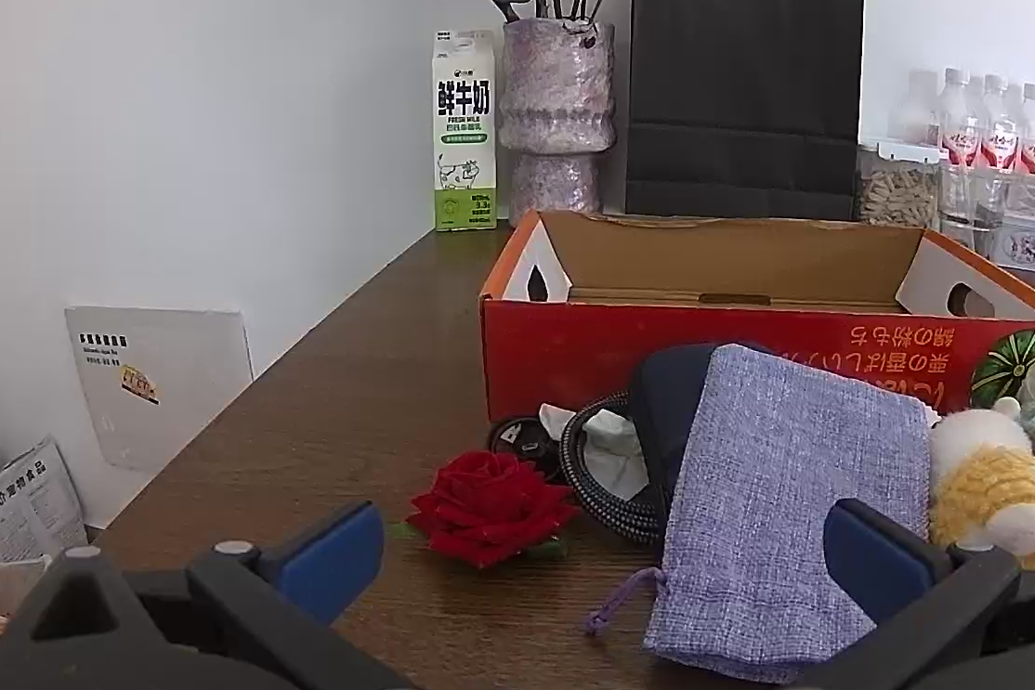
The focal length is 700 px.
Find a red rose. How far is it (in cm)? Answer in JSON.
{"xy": [493, 514], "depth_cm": 24.8}
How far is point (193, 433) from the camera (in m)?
1.04
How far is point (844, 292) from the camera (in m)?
0.56
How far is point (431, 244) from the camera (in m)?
0.73
